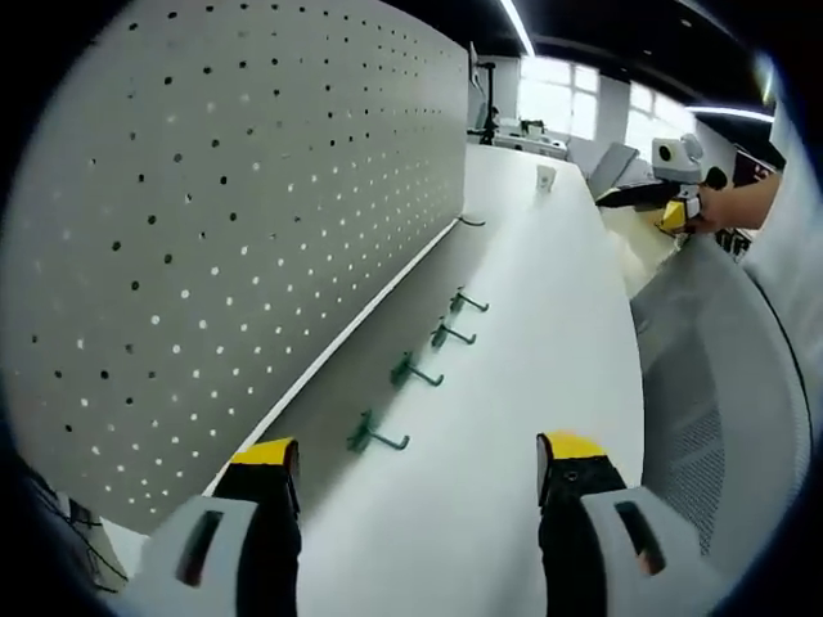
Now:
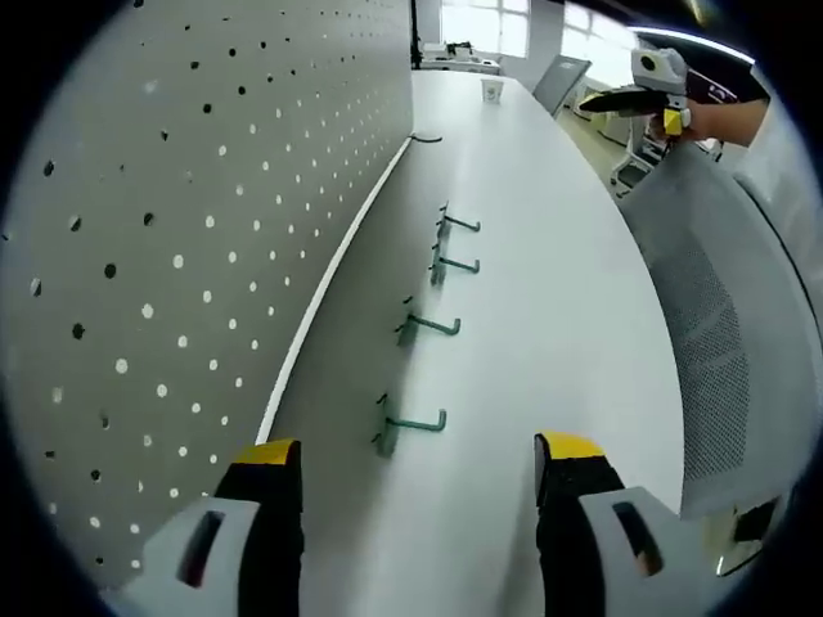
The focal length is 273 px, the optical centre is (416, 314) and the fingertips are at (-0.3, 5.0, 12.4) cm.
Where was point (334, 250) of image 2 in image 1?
[352, 317]
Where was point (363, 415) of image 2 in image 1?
[347, 420]
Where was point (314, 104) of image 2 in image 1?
[352, 173]
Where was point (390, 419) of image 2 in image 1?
[367, 429]
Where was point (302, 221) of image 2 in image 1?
[328, 289]
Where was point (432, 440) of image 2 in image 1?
[394, 454]
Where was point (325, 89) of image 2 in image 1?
[368, 161]
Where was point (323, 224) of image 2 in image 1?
[347, 293]
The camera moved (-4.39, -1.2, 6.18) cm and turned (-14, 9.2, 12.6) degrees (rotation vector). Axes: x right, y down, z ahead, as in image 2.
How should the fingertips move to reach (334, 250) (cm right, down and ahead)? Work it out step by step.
Same point in image 1: (352, 317)
Lens distortion: too large to triangulate
Depth ≈ 24.1 cm
Right of the camera ≈ -7.5 cm
Down from the camera ≈ -6.0 cm
From the fingertips = (right, down, depth) - fingertips = (-7.5, -6.0, 24.1) - (-0.3, 5.0, 12.4) = (-7.2, -11.0, 11.7) cm
Is that point where the fingertips would close? no
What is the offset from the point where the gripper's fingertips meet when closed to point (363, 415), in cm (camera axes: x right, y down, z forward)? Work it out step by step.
Same point in image 1: (347, 420)
Lens distortion: too large to triangulate
Depth ≈ 17.4 cm
Right of the camera ≈ -3.6 cm
Down from the camera ≈ 6.9 cm
From the fingertips = (right, down, depth) - fingertips = (-3.6, 6.9, 17.4) - (-0.3, 5.0, 12.4) = (-3.3, 1.9, 5.0) cm
Is that point where the fingertips would close? no
